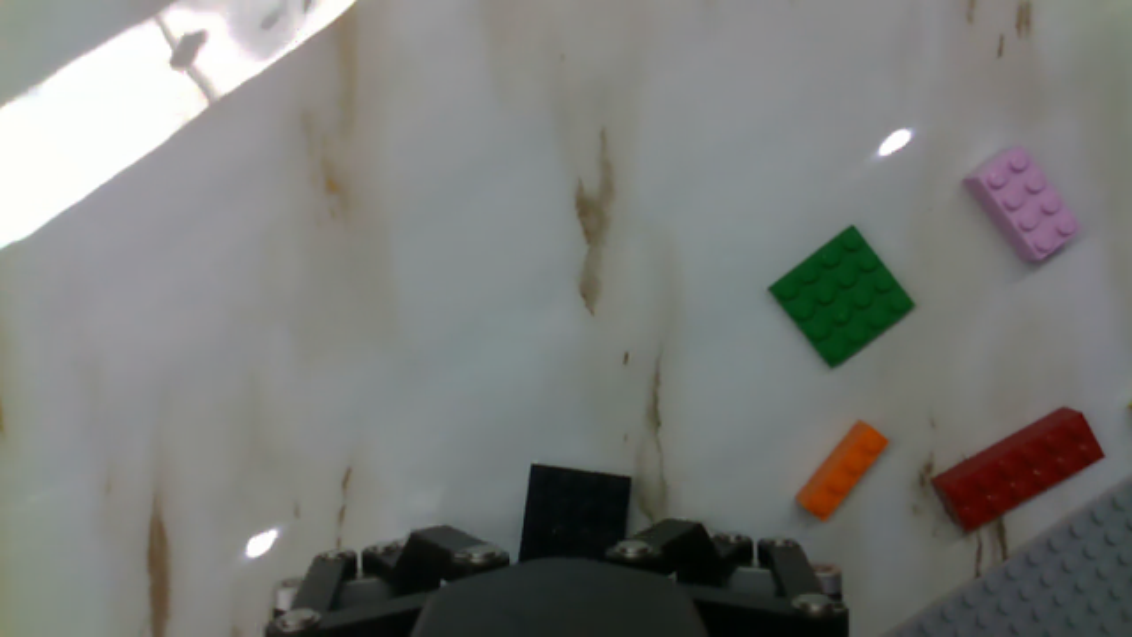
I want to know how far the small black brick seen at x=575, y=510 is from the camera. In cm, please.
Around 24.6 centimetres.
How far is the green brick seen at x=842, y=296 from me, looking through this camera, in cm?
Roughly 24.6 centimetres from the viewpoint.
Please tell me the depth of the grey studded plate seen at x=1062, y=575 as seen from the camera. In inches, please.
Around 9.9 inches.
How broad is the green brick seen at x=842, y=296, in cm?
Roughly 3.2 centimetres.
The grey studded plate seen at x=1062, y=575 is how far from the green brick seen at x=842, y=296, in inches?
Somewhere around 4.5 inches.
